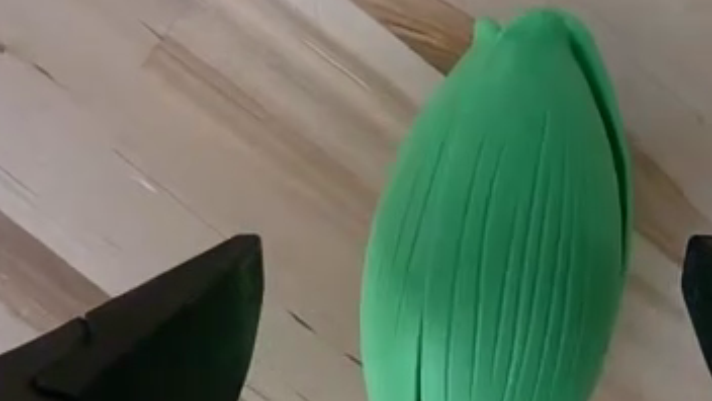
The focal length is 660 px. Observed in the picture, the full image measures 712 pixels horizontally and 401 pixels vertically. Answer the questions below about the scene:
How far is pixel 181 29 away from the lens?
0.526ft

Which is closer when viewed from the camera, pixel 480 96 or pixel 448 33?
pixel 480 96

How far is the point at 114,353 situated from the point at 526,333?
0.067 meters

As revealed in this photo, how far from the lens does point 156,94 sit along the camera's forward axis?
16.0 centimetres

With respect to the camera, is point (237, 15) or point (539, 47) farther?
point (237, 15)

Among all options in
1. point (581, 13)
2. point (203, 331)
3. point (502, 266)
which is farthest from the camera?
point (581, 13)

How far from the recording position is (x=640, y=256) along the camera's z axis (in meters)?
0.161

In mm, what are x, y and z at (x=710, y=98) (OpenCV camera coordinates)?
(87, -25, 151)

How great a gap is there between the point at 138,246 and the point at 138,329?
9.2cm

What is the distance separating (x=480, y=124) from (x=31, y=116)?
11.0cm

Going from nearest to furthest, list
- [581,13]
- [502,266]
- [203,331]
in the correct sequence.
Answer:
1. [203,331]
2. [502,266]
3. [581,13]

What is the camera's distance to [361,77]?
15.9cm

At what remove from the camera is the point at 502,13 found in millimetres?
152

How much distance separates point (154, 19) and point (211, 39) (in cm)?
1.4

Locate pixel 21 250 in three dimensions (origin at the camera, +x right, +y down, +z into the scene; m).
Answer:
(-0.079, 0.011, 0.167)

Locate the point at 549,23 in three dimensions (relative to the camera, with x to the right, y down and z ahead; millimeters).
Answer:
(37, -34, 120)

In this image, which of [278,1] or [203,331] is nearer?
[203,331]

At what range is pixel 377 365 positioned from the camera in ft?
0.397

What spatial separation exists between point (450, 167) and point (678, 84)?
0.252 feet

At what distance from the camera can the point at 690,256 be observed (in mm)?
103

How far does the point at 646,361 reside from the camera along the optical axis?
166 millimetres

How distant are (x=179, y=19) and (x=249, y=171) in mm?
40

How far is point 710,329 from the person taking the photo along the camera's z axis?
95 millimetres
